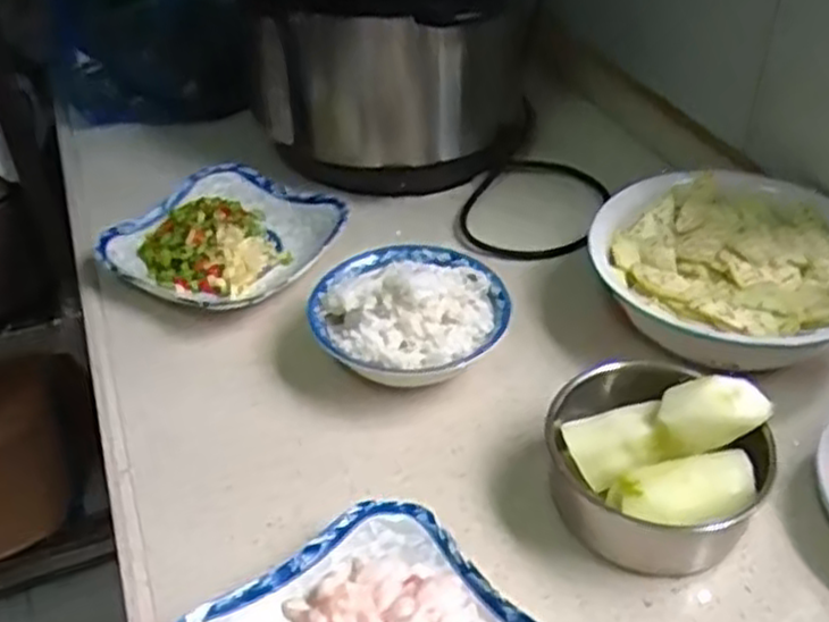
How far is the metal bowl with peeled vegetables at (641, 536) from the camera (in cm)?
53.9
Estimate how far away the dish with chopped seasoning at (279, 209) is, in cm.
76.9
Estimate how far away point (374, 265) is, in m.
0.617
